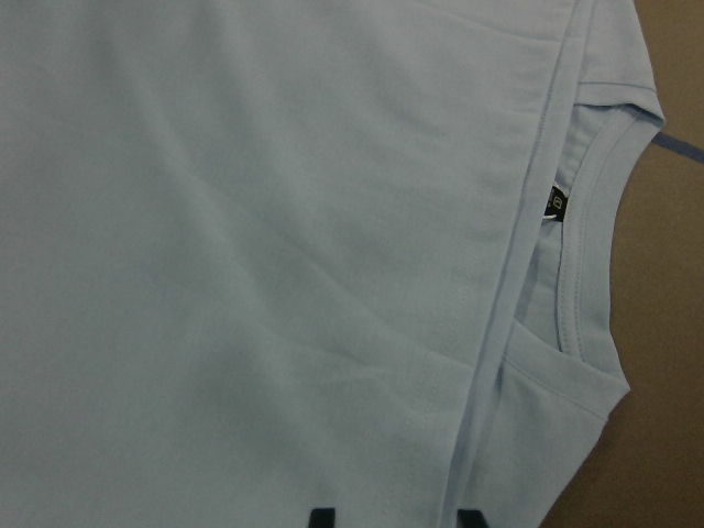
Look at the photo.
the neck label camera depth = 10.2 inches
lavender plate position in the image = can't see any lavender plate
